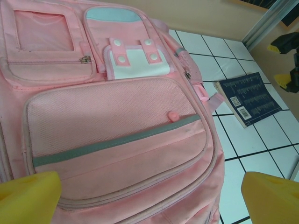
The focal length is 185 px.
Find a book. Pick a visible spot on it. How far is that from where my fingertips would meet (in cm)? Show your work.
Where the fingertips would meet: pixel (151, 180), depth ≈ 9.4 cm
Book: pixel (250, 98), depth ≈ 48.9 cm
Forward = object depth - fingertip depth = 48.9 - 9.4 = 39.5 cm
Right of the fingertips ≈ 26.9 cm
Down from the fingertips ≈ -7.4 cm
Straight-line distance = sqrt(forward^2 + right^2 + down^2) = sqrt(39.5^2 + 26.9^2 + (-7.4)^2) = 48.4 cm
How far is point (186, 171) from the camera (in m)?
0.231
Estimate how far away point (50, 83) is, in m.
0.230
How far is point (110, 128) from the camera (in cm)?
23.4
